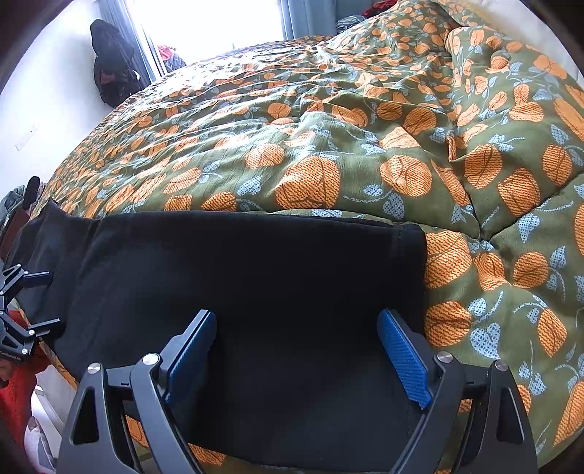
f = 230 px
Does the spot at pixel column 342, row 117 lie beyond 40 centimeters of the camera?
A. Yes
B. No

B.

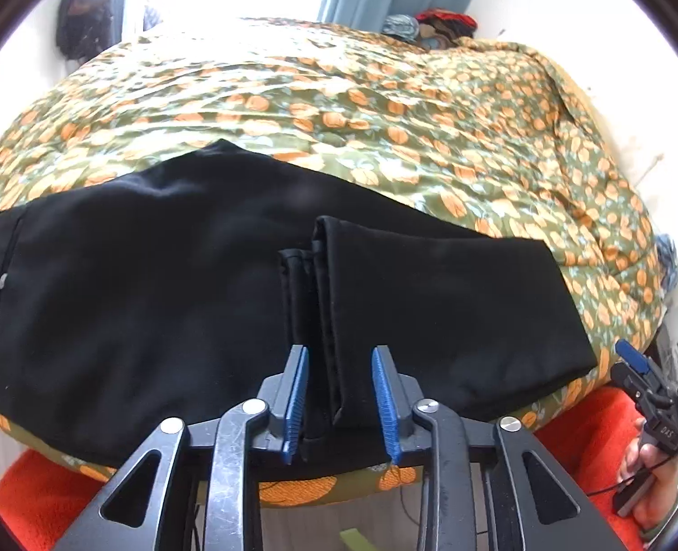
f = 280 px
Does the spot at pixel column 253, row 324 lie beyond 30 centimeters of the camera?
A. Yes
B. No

B.

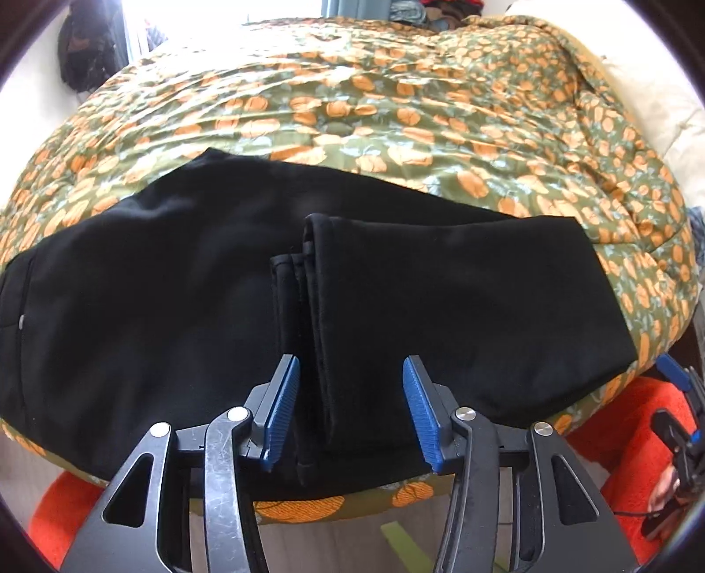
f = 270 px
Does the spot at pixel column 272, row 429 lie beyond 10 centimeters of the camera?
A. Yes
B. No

B.

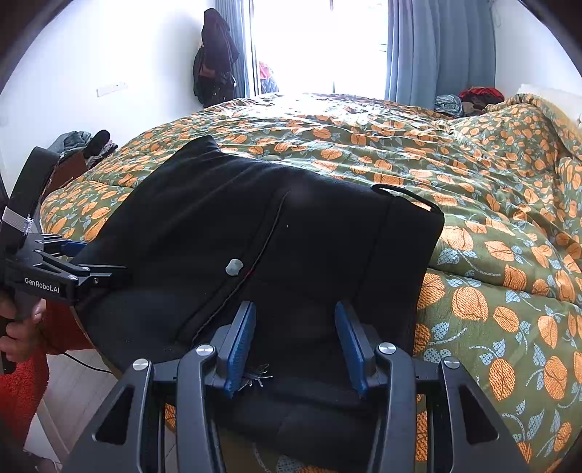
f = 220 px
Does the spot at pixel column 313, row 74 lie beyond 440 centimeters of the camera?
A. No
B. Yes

A.

